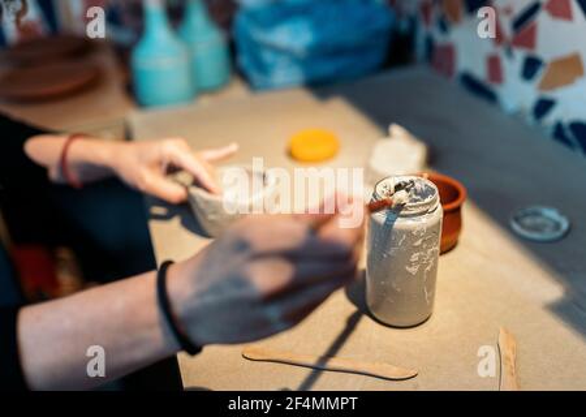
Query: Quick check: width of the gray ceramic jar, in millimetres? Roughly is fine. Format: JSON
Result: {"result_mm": 57}
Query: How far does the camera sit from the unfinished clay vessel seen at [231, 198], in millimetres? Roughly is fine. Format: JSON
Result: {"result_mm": 800}
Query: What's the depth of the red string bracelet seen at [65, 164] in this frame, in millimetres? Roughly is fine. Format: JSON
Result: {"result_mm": 954}
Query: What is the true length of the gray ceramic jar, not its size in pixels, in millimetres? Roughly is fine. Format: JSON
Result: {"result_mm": 121}
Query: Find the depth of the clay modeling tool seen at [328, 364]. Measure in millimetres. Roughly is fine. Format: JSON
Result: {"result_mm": 698}
